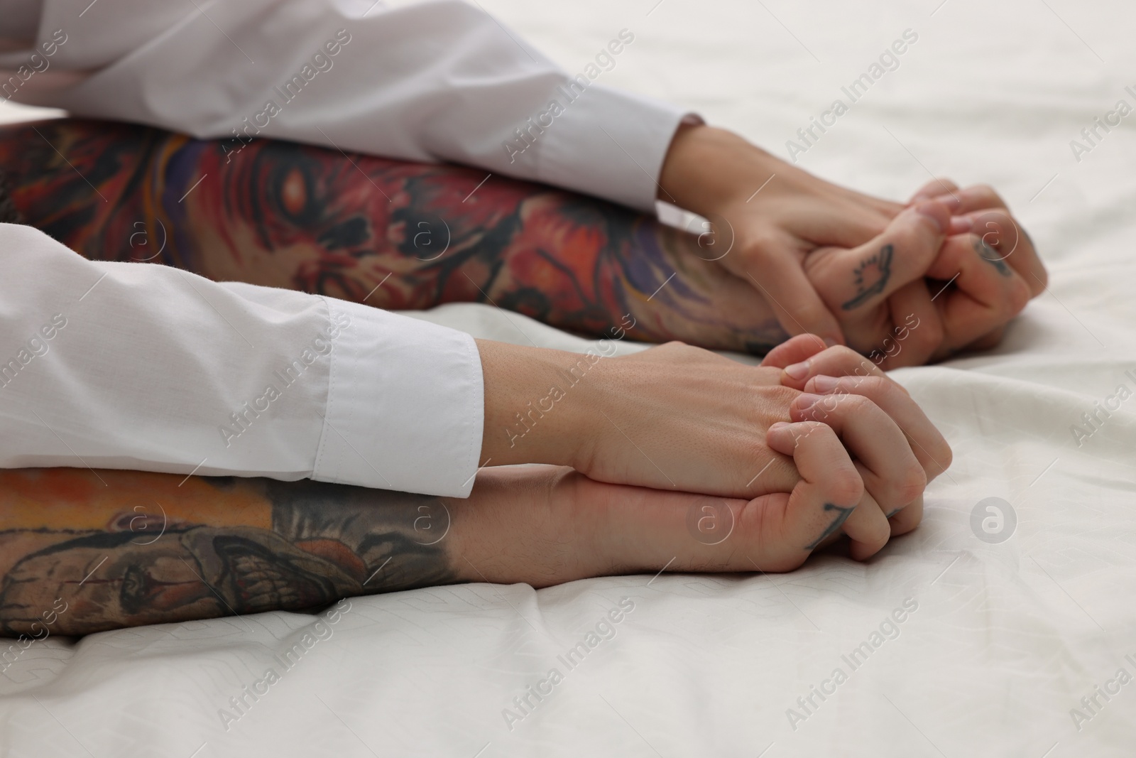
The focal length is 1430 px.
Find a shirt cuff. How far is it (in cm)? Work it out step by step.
Position in the image: (401, 405)
Opposite edges: (374, 309), (426, 494)
Size in pixels = sqrt((426 - 374)^2 + (494 - 309)^2) = 192 px
Real size: about 9.5 cm
Distance from the camera = focal length * real size / size in pixels = 1430 * 9.5 / 192 = 70.8 cm
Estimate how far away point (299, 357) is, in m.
0.697
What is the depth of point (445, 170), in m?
1.025
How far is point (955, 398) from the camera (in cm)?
83.8
